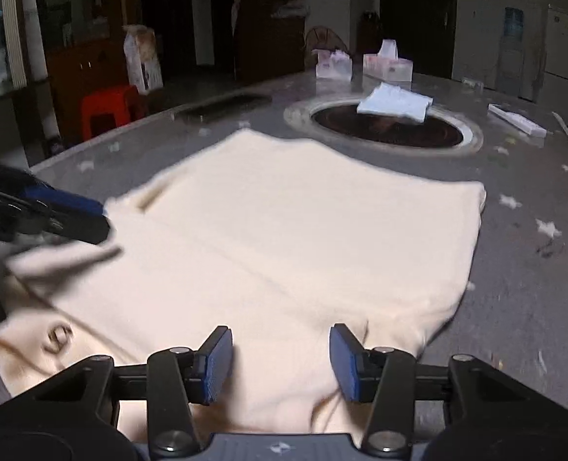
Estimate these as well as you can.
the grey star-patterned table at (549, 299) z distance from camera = 20.2 centimetres
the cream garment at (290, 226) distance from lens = 26.6 centimetres
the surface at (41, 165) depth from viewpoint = 42.5 centimetres
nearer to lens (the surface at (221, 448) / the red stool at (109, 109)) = the surface at (221, 448)
